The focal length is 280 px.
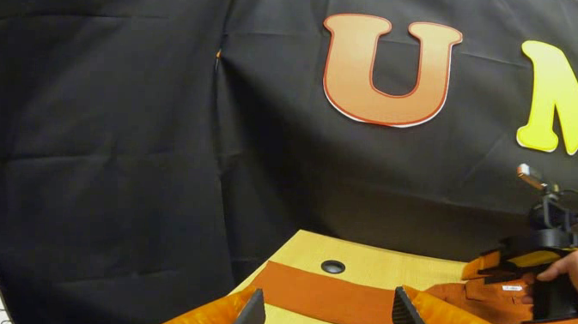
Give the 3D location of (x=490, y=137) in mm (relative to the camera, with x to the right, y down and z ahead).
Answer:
(440, -71, 487)

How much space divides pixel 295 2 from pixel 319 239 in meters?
0.74

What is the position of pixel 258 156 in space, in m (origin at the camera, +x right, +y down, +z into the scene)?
(-0.085, -0.018, 0.742)

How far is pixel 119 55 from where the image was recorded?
51.0 cm

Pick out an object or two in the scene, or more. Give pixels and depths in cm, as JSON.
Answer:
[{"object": "outstretched sleeve", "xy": [321, 294], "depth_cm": 44.9}]

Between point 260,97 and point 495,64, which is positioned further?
point 260,97

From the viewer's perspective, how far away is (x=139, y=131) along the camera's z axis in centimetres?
58.8

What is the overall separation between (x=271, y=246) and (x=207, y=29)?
72.6 centimetres

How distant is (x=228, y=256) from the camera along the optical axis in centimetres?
78.3

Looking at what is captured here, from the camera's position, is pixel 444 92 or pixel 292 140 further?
pixel 292 140

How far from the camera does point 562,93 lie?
380 mm

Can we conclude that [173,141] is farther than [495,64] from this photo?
Yes

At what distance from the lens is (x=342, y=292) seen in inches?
17.81

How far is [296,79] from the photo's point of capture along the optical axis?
25.75 inches

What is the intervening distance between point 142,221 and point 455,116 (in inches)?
31.65

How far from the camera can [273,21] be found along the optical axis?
656mm

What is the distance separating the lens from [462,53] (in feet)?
1.64

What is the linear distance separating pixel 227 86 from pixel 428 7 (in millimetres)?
573
